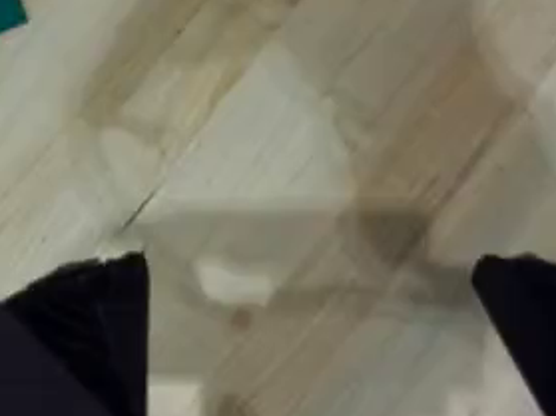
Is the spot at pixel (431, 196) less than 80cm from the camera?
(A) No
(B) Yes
B
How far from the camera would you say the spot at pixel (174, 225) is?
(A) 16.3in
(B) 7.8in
A
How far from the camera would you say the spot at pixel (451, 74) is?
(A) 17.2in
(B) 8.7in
A
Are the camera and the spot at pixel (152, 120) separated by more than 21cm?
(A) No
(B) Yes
B
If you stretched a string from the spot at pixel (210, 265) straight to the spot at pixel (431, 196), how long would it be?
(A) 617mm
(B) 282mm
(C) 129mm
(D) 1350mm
C
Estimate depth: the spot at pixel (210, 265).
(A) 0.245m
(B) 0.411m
B
